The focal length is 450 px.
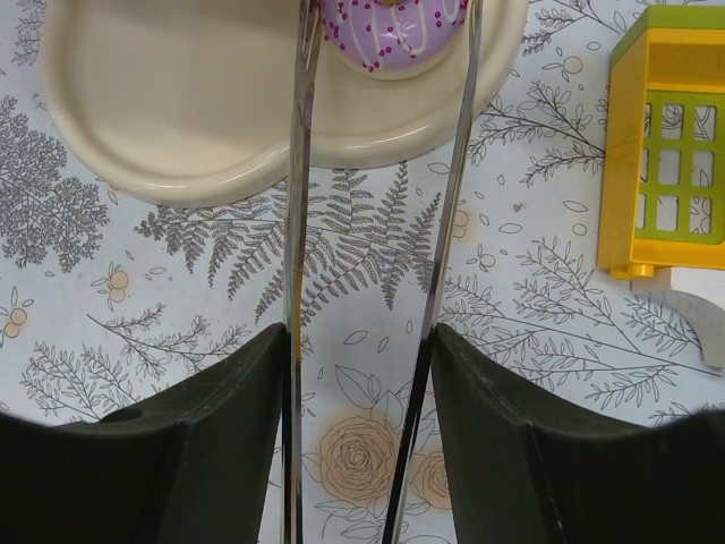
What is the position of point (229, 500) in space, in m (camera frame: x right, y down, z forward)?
(-0.025, 0.043, 0.084)

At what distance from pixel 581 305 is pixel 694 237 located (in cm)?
5.9

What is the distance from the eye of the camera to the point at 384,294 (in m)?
0.216

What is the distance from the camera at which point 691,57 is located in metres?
0.186

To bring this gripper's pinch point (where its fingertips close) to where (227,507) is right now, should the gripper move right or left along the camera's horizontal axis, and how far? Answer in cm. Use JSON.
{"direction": "left", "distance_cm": 2.4}

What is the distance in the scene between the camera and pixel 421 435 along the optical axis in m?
0.209

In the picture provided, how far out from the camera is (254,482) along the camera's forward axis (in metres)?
0.102

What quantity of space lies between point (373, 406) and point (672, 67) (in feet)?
0.666

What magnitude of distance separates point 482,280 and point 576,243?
4.7cm

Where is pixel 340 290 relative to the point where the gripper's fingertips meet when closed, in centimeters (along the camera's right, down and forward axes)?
(-1.0, -1.2, 7.0)

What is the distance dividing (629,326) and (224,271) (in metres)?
0.195

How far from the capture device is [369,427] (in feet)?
0.694

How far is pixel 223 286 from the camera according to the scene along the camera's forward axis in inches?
8.88

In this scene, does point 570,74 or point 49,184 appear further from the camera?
point 49,184

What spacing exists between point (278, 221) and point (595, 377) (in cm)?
16.8

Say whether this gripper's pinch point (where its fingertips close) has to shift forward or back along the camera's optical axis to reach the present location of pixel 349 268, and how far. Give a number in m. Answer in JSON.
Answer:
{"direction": "forward", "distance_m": 0.070}

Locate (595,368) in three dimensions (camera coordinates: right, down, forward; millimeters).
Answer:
(106, 42, 202)

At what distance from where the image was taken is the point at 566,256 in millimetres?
208

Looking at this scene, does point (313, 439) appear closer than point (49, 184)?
Yes

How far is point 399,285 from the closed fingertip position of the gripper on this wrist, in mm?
71

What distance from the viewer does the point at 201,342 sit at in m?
0.224

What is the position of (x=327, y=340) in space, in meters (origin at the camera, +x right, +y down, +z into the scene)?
(-0.017, 0.031, 0.217)

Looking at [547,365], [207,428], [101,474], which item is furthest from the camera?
[547,365]

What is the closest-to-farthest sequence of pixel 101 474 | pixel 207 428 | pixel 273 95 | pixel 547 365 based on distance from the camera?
1. pixel 101 474
2. pixel 207 428
3. pixel 547 365
4. pixel 273 95

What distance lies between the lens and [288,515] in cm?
21.3

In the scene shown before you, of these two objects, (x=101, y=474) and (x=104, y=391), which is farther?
(x=104, y=391)

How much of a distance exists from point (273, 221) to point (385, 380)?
0.316ft
